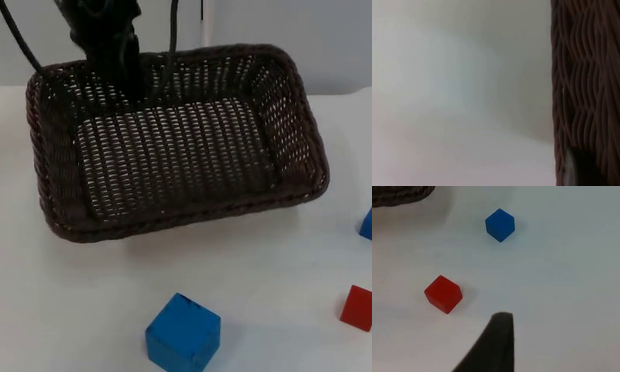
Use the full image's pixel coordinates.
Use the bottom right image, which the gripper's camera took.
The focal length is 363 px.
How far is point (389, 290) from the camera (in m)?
0.46
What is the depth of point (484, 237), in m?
0.52
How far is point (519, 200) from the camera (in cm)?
56.1
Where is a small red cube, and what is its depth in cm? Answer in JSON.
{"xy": [444, 293], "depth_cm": 42.4}
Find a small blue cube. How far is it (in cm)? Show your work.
Position in the image: (500, 224)
Endpoints: (490, 214), (510, 234)
Size in pixels = √((510 - 490)² + (234 - 214)²) = 28 px
Actual size ≈ 4.0 cm
Distance from the camera = focal length · actual size / size in pixels = 363 · 4.0 / 28 = 51.9 cm
